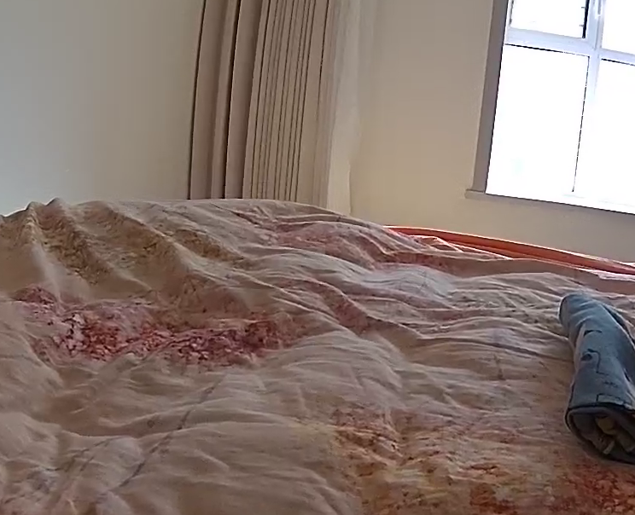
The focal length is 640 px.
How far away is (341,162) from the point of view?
111.91 inches

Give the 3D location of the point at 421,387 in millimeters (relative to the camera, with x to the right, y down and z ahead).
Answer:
(67, 84, 400)

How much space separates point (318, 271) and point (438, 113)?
93.70 inches

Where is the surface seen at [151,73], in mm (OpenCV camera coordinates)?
(-717, -785, 2543)

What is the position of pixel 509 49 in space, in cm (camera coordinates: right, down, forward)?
(102.1, -121.2, 335.2)

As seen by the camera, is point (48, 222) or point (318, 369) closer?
point (318, 369)

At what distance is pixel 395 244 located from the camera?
86.7 centimetres

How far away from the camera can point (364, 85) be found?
2904 millimetres

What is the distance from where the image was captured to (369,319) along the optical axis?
532 mm

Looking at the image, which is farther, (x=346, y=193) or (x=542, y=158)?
(x=542, y=158)

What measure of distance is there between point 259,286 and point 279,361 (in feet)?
0.434

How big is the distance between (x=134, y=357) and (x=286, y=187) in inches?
97.35

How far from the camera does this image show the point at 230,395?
1.235 feet

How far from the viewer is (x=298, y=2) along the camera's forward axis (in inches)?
109.16

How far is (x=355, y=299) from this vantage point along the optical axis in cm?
59.4

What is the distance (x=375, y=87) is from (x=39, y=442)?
2752 millimetres

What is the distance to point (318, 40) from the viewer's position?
2.775m

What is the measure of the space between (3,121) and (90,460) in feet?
5.606

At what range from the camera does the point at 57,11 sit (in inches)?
72.86

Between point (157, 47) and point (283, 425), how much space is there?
8.321 ft

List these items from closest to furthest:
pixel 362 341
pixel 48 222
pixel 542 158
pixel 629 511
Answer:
pixel 629 511, pixel 362 341, pixel 48 222, pixel 542 158

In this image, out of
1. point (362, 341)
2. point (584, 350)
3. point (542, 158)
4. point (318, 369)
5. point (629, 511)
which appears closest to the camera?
point (629, 511)
